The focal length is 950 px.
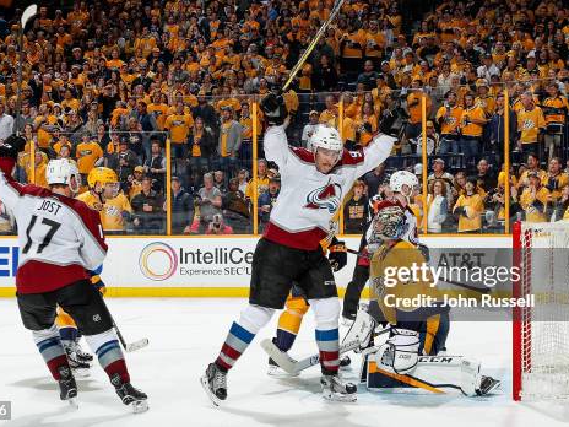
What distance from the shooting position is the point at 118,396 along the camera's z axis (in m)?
5.23

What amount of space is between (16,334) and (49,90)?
7489mm

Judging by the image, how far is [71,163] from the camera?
5.04 meters

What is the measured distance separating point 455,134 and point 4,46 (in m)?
9.61

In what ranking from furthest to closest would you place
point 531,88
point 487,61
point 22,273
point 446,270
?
1. point 487,61
2. point 531,88
3. point 446,270
4. point 22,273

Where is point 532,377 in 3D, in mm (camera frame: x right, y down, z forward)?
(1355, 893, 5172)

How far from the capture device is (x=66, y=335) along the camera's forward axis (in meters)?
5.87

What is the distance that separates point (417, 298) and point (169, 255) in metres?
6.38

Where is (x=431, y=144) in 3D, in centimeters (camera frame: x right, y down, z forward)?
(159, -75, 1029)

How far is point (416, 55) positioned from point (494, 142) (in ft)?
12.9

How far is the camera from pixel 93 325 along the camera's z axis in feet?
15.8

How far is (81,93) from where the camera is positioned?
15.0 meters

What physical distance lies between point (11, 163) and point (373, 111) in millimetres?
5939

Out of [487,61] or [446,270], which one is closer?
[446,270]

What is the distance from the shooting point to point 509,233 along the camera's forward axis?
33.1 ft

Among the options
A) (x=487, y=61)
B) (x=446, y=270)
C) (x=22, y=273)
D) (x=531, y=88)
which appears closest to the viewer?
(x=22, y=273)

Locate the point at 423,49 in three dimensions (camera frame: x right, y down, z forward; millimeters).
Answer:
(2041, -2401, 13926)

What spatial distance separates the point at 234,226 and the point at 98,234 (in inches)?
238

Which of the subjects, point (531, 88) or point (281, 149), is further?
point (531, 88)

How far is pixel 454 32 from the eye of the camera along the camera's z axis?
1399cm

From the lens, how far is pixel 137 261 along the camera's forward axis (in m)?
11.3

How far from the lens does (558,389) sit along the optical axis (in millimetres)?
5072
